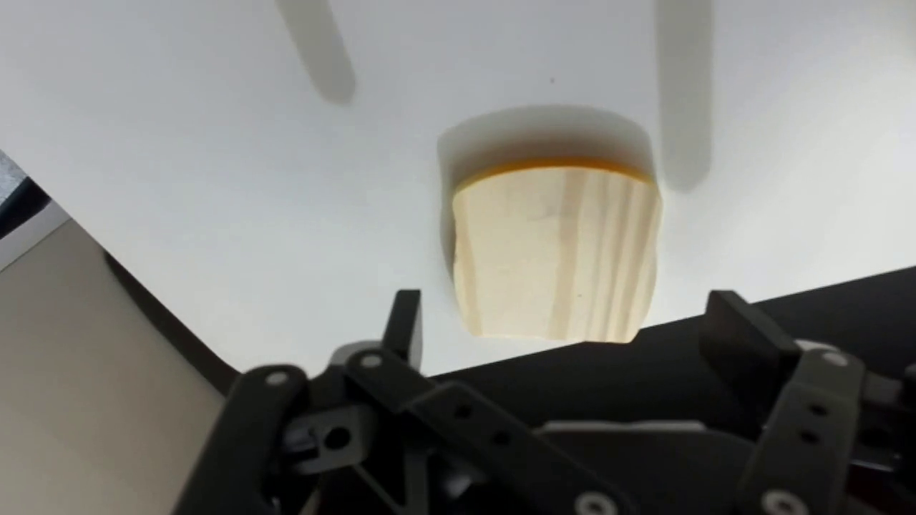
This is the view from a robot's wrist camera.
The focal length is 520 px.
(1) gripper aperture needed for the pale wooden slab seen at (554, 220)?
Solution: 6.4 centimetres.
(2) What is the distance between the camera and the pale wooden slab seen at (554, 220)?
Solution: 16.3 centimetres.
